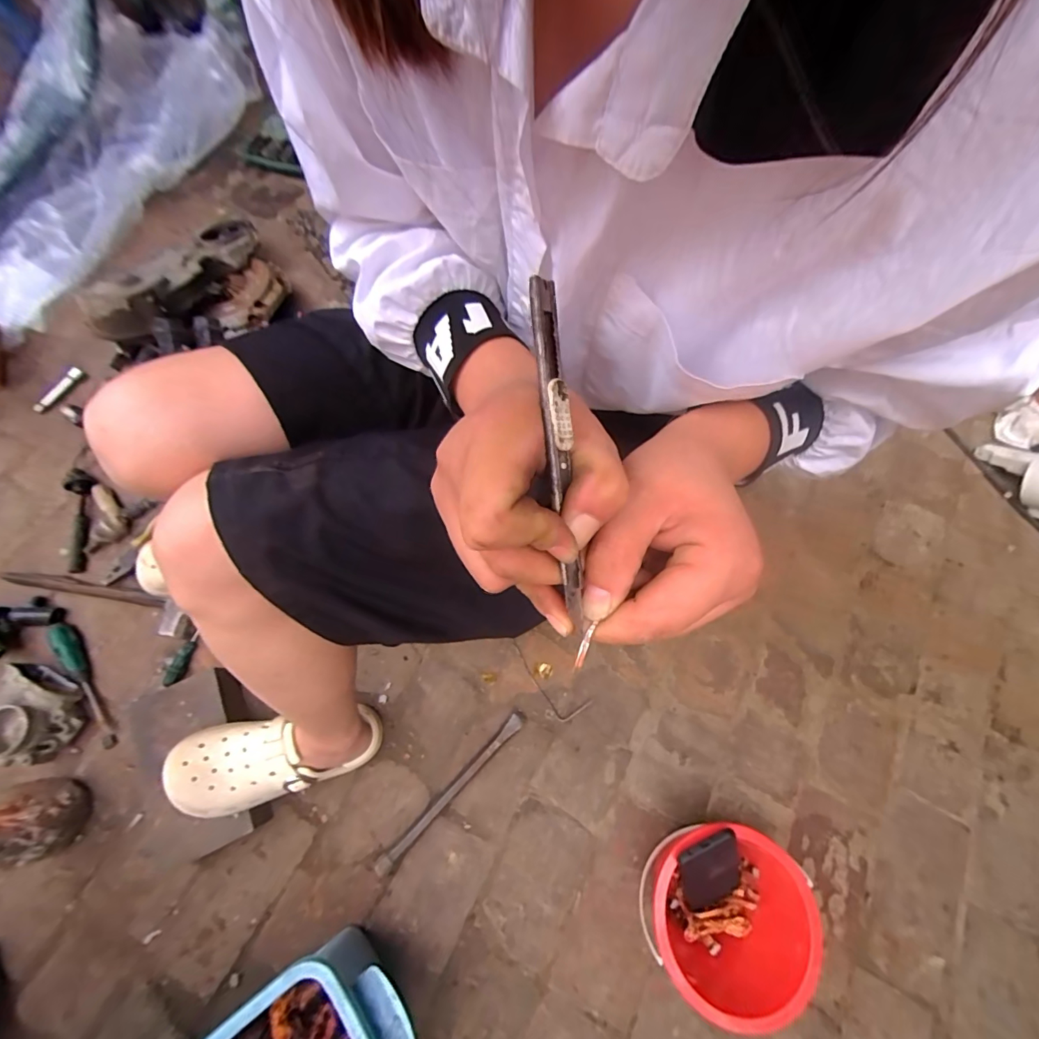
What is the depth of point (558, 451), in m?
0.181
